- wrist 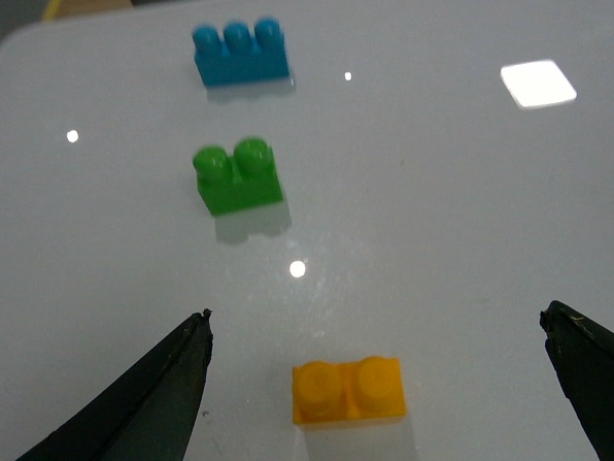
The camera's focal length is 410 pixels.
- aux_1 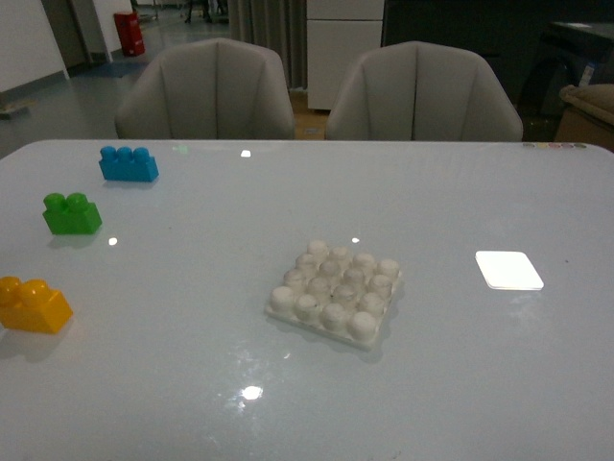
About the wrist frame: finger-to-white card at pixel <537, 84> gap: 0.415 m
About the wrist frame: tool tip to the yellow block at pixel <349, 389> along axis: 0.068 m
